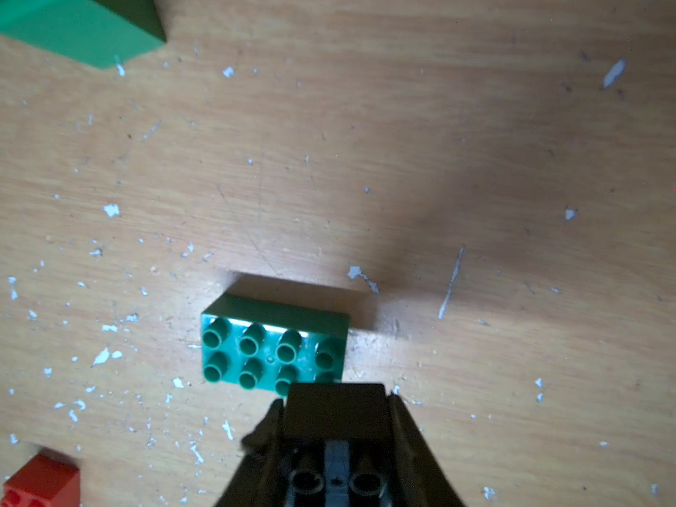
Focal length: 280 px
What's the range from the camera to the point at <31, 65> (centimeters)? About 11.6 cm.
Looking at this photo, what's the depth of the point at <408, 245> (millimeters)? About 121 mm.
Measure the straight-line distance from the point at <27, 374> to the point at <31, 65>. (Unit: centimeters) About 15.9 cm.
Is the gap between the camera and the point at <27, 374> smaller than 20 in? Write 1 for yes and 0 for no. 1
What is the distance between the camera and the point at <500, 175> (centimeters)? About 11.1 cm.
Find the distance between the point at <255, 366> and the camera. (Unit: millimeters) About 118 mm.
